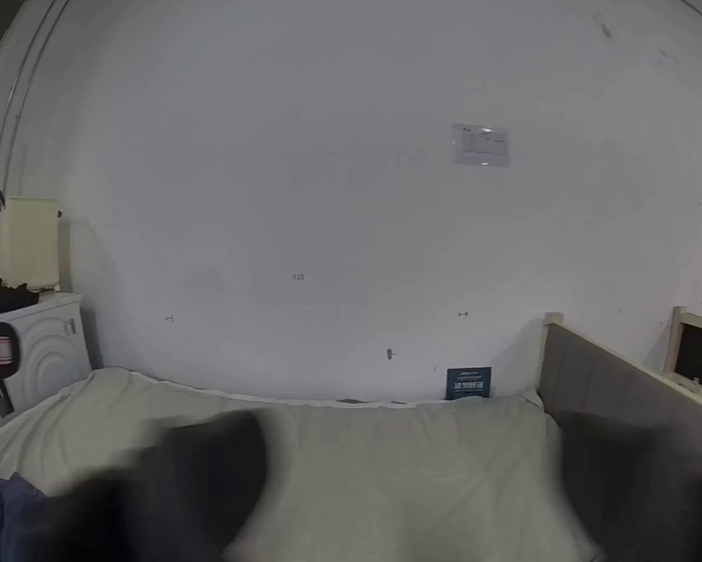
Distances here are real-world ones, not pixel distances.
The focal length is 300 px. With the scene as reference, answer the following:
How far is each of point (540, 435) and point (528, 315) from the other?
478mm

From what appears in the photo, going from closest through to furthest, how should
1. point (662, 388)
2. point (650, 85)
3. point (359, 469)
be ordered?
point (662, 388) < point (359, 469) < point (650, 85)

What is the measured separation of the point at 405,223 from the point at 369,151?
0.973 feet

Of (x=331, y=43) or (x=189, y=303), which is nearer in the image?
(x=331, y=43)

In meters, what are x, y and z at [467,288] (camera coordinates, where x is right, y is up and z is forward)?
(0.419, -0.027, 1.040)

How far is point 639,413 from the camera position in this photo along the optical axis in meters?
0.40

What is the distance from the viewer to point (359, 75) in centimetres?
99.8

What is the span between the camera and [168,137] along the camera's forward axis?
3.730 feet

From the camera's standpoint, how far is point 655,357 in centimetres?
94.1

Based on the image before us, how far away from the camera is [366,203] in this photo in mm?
1056

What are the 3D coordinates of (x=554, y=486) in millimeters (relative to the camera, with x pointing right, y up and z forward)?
(445, -494, 489)

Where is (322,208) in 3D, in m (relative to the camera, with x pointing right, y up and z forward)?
(-0.107, 0.260, 1.079)

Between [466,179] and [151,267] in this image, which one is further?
[151,267]

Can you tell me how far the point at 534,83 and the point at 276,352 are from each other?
1507 mm

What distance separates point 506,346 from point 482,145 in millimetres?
777

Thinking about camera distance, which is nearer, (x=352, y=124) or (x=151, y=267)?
(x=352, y=124)

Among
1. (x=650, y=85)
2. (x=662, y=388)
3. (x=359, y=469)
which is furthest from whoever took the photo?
(x=650, y=85)

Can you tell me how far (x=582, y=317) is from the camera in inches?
38.85

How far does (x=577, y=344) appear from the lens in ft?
2.34

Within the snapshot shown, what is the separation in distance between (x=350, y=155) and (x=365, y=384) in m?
0.86

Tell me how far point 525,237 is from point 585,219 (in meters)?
0.30

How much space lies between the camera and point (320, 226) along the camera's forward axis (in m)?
1.09

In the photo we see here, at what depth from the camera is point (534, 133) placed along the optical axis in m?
0.93
